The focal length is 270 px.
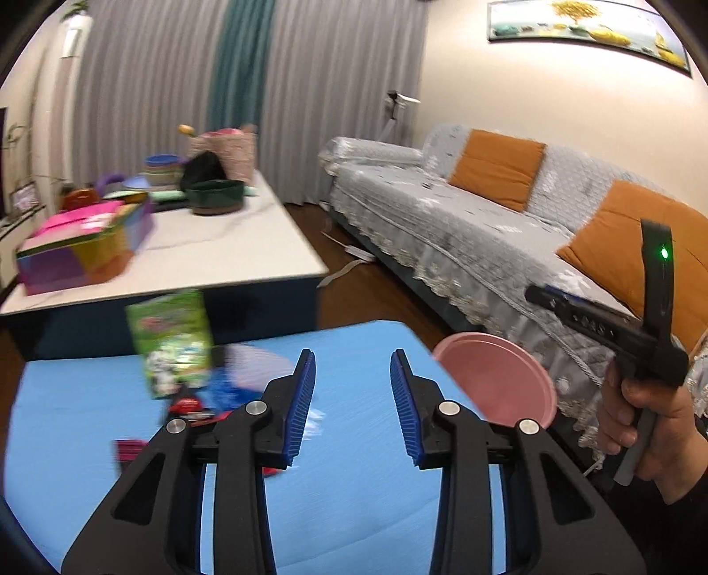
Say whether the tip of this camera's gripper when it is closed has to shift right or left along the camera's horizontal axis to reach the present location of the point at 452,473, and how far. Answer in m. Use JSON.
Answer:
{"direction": "right", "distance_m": 0.024}

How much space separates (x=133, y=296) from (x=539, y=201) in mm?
1495

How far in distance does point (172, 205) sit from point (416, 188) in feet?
3.08

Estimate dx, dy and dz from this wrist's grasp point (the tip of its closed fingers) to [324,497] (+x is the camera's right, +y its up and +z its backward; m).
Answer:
(-0.028, -0.161, -0.069)

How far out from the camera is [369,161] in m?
1.64

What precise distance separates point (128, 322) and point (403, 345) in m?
0.40

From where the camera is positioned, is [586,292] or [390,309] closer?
[586,292]

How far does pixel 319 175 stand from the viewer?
2.10 metres

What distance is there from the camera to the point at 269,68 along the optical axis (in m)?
1.43

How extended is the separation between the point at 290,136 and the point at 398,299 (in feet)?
5.14

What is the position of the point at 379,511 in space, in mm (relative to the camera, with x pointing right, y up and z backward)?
(23, -209, -191)

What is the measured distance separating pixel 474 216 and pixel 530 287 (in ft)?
2.11

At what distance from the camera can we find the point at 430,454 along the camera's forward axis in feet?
0.20

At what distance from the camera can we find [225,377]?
26.4 centimetres

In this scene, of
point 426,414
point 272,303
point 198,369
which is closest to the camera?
point 426,414

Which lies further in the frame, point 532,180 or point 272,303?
point 532,180

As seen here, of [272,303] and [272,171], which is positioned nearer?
[272,303]

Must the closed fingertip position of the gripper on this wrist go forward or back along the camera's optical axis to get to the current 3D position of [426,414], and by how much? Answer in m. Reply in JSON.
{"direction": "back", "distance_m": 0.055}

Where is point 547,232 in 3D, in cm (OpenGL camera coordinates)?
(74.9, 21.8, -84.9)

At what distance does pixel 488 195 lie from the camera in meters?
1.20

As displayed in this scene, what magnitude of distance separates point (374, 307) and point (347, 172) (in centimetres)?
86.1

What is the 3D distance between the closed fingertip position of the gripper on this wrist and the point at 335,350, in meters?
0.25

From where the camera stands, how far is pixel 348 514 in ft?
0.61

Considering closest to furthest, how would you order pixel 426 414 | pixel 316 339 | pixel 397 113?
pixel 426 414 < pixel 316 339 < pixel 397 113

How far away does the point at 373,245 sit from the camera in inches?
51.19

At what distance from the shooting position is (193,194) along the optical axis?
0.50 m

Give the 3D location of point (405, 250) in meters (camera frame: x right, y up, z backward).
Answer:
(0.199, 0.148, -1.044)
